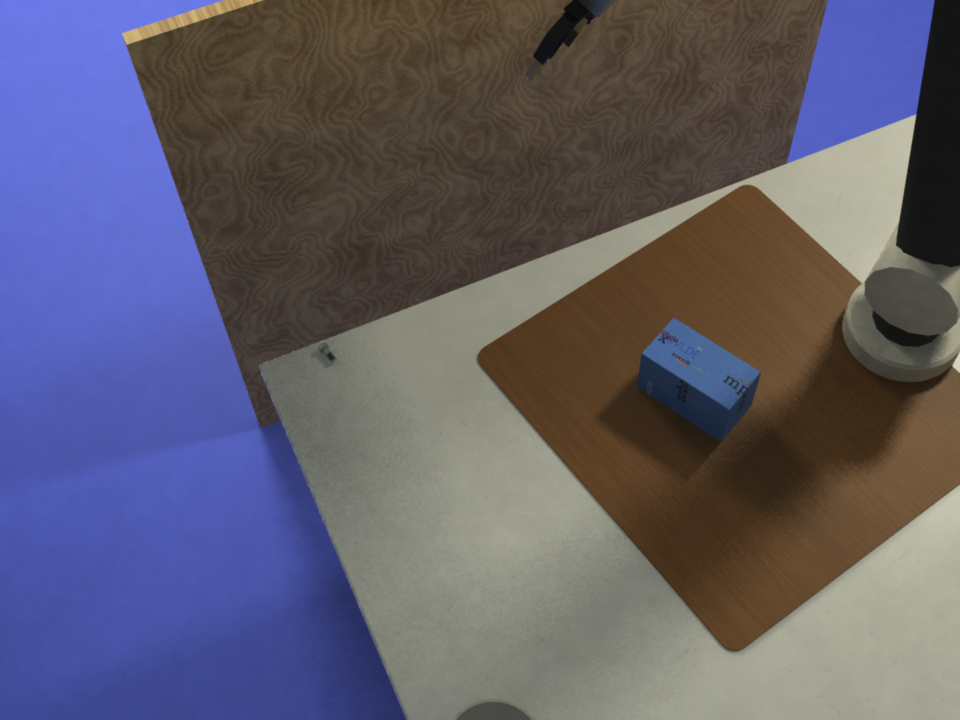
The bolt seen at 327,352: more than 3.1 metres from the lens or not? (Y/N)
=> N
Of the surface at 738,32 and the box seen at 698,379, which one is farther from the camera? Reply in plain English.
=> Of the box seen at 698,379 and the surface at 738,32, the more remote from the camera is the surface at 738,32.
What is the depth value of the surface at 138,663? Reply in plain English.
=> The surface at 138,663 appears at a camera distance of 2.05 metres.
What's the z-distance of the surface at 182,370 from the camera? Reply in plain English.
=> The z-distance from the camera to the surface at 182,370 is 2.33 metres.
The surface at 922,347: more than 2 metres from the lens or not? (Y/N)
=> N
